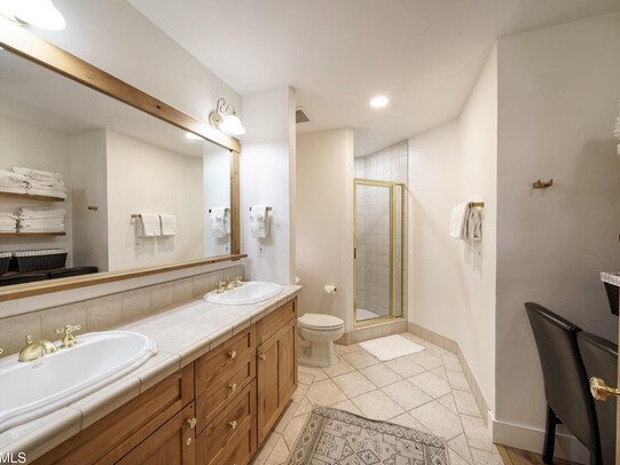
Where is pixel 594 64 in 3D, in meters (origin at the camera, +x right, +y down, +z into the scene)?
(1.53, -0.90, 1.37)

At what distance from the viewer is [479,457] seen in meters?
1.43

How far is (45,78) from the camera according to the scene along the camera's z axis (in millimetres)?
1028

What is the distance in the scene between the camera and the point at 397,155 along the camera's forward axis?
3.32m

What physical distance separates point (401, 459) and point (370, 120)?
273cm

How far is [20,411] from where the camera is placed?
586 millimetres

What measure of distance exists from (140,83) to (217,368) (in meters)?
1.53

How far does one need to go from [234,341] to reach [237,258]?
35.7 inches

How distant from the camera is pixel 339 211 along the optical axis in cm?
281

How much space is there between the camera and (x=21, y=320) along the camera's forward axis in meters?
0.92

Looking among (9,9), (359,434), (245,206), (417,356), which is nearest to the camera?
(9,9)

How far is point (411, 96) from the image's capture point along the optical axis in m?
2.18

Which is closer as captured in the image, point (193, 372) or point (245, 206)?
point (193, 372)

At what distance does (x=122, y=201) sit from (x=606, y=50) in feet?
8.74

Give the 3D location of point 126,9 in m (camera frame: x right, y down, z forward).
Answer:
(-0.95, -1.15, 1.33)

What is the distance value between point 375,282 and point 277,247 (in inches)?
72.8

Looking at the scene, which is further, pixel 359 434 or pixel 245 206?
pixel 245 206

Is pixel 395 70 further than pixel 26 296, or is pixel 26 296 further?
pixel 395 70

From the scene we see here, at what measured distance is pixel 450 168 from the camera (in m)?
2.57

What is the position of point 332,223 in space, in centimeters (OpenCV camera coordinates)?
(26, -9, 285)

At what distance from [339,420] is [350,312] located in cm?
121

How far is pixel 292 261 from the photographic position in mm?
2107

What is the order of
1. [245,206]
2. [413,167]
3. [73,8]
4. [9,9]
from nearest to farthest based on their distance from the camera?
[9,9] → [73,8] → [245,206] → [413,167]
